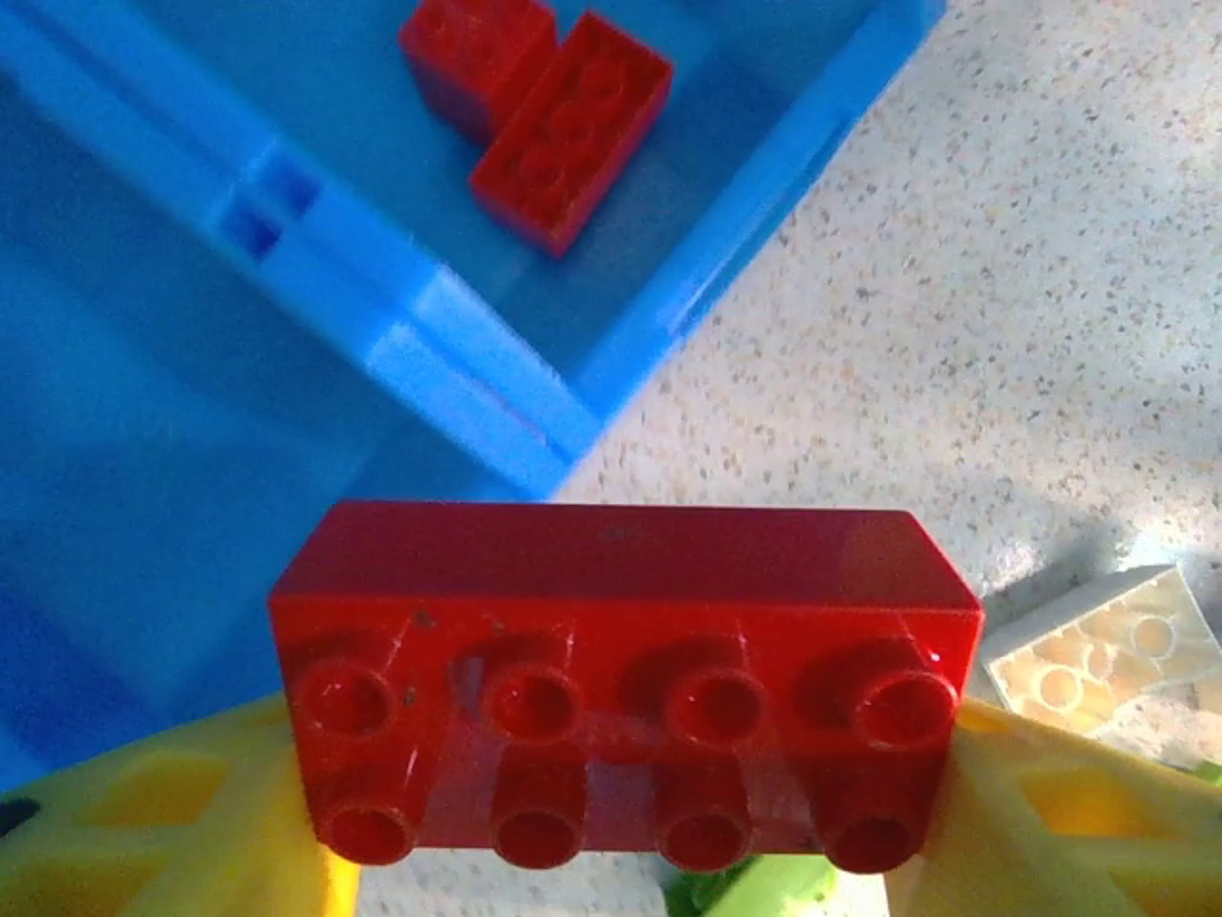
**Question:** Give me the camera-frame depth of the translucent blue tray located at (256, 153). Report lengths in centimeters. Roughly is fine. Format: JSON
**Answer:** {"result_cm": 13}

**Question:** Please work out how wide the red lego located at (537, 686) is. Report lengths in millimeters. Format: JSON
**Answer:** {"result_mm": 36}

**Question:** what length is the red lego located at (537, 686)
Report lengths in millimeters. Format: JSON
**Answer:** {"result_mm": 62}

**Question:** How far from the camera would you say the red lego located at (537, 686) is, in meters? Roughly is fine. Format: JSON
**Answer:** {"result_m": 0.07}

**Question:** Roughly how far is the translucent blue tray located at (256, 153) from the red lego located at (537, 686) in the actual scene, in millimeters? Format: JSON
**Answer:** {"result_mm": 106}

